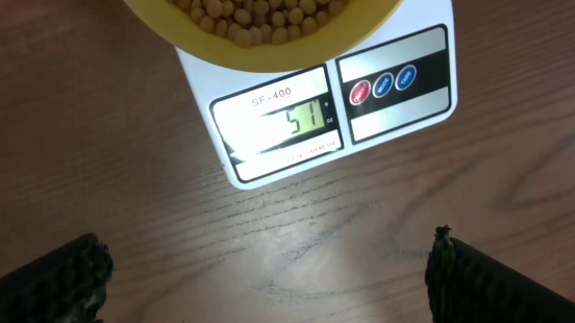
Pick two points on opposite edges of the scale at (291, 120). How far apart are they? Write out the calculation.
Real size ≈ 15.1 cm
Edges: (206, 126), (453, 29)
Size in pixels = sqrt((453 - 206)^2 + (126 - 29)^2) = 265 px
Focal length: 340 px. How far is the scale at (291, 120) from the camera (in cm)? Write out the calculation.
Distance from the camera = focal length * real size / size in pixels = 340 * 15.1 / 265 = 19.4 cm
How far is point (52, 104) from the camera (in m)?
0.19
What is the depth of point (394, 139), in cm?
22.9
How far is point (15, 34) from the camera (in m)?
0.18
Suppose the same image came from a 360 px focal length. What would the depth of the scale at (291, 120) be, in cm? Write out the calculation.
Distance from the camera = focal length * real size / size in pixels = 360 * 15.1 / 265 = 20.5 cm
